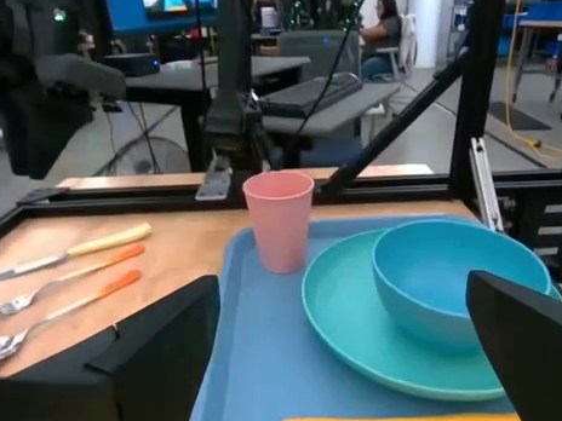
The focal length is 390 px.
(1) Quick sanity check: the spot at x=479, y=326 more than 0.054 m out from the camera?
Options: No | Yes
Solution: Yes
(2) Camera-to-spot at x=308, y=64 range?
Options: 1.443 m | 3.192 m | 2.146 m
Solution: 1.443 m
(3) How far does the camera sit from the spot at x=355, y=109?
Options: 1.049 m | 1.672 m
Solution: 1.049 m
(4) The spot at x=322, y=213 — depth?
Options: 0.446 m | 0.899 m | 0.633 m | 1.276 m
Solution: 0.633 m
